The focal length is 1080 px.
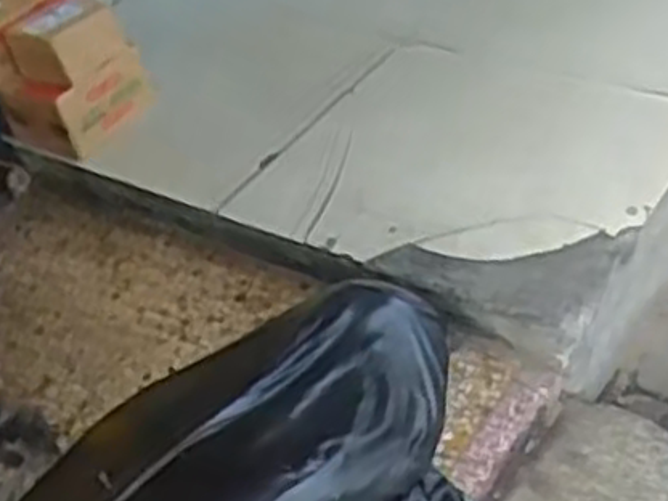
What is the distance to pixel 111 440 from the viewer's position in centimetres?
124.7

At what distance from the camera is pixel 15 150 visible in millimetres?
2387

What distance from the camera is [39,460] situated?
1623 millimetres

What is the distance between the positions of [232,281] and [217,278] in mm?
32

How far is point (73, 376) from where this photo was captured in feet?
6.350

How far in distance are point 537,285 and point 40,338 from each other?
3.012 feet

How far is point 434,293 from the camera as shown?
1.848 metres

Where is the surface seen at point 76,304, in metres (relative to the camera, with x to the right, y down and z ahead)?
(-0.482, 0.102, 2.077)

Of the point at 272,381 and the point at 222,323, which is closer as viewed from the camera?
the point at 272,381

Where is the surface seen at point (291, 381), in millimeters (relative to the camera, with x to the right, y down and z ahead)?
(-50, 157, 1299)

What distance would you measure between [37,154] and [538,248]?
44.12 inches

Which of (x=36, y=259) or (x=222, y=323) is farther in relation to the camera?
(x=36, y=259)

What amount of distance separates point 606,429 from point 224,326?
700mm

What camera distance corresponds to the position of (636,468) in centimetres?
163.0

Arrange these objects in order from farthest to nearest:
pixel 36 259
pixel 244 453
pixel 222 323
pixel 36 259 → pixel 222 323 → pixel 244 453

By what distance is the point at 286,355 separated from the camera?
1339 mm

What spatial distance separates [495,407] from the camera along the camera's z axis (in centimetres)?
172.0

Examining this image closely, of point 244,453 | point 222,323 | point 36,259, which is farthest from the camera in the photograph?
point 36,259

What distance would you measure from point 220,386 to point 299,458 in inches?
7.30

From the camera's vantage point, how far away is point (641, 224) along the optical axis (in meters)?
1.870

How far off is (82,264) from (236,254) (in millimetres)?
331

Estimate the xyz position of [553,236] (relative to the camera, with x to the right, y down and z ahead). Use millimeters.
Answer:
(383, -24, 1857)
